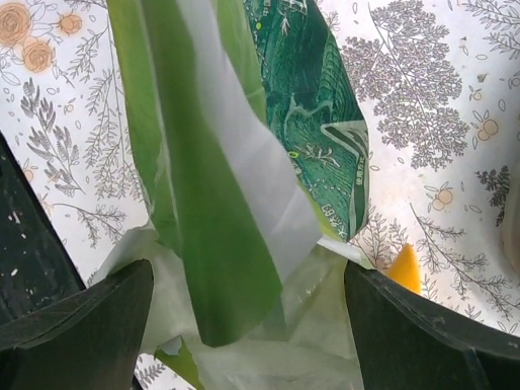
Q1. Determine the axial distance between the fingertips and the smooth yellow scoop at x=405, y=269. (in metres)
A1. Roughly 0.063 m.

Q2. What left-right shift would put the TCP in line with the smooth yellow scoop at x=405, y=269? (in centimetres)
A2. Right: 10.4 cm.

